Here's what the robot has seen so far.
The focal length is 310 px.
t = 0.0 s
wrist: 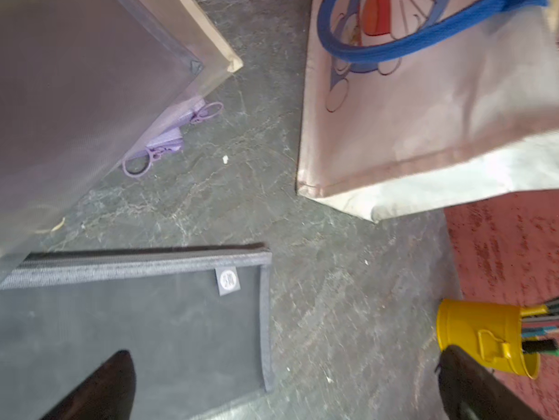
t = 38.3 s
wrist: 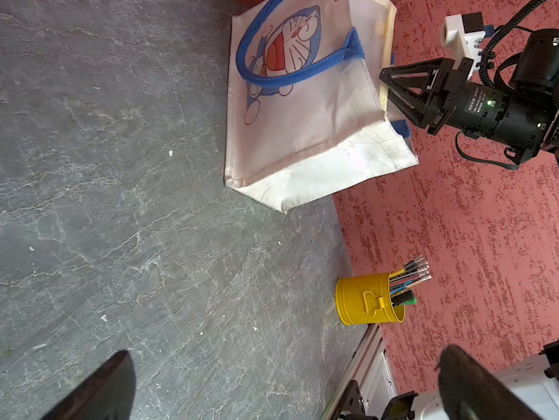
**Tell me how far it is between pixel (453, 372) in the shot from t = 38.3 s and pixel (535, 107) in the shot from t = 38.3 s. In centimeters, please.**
40.1

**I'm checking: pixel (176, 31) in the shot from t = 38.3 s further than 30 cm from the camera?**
Yep.

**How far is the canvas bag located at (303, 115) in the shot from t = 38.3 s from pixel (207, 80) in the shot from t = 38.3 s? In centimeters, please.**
17.6

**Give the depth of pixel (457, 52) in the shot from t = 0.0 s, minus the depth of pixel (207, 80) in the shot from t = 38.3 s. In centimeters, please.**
-24.5

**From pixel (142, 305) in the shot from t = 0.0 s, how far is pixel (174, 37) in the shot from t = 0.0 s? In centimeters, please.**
18.7

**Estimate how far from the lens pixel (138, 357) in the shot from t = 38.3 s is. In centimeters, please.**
30.3

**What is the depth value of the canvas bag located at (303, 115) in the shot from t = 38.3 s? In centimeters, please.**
39.1

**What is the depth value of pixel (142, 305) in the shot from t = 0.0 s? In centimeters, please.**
23.5

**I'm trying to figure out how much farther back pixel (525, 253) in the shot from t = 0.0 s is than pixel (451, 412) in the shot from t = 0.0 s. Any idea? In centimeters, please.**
46.7

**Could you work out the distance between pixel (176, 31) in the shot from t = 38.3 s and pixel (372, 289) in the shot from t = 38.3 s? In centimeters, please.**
53.8

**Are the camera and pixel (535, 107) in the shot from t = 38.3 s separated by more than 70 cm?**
Nope.

